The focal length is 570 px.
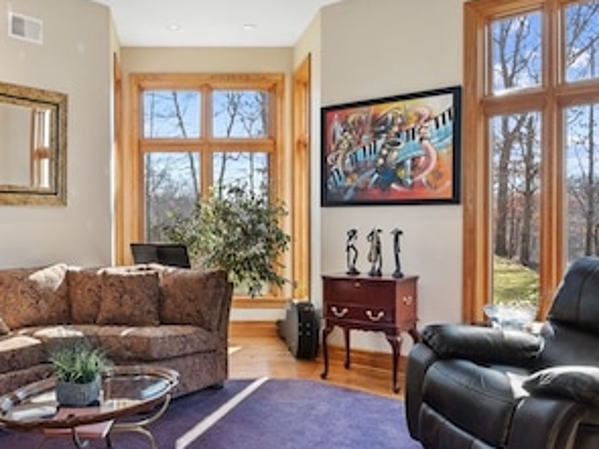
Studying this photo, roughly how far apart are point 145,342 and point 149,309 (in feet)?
1.61

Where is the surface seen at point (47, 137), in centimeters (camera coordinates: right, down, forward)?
(-206, -72, 435)

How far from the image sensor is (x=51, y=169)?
436 cm

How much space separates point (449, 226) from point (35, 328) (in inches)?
128

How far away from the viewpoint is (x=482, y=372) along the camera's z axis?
2.87 m

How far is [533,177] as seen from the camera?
4677 mm

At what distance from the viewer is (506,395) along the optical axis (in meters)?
2.65

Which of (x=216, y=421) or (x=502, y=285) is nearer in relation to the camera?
(x=216, y=421)

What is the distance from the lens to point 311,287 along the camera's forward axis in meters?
5.69

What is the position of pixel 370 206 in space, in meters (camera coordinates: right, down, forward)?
(0.55, -0.15, 5.21)

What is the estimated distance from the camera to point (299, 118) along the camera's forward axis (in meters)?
6.41

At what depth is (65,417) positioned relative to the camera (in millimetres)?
2239

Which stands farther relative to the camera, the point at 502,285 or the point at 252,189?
the point at 252,189

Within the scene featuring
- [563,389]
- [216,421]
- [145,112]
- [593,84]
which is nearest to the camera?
[563,389]

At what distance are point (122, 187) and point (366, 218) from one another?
256 centimetres

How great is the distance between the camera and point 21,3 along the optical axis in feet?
13.6

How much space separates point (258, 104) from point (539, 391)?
4.81 meters

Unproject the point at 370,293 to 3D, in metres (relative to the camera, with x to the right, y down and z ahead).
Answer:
(0.49, 0.53, 4.61)

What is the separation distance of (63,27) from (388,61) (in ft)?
9.00

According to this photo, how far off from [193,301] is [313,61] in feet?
9.34

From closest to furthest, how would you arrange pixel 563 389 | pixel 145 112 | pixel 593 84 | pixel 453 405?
pixel 563 389 < pixel 453 405 < pixel 593 84 < pixel 145 112

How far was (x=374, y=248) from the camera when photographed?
194 inches
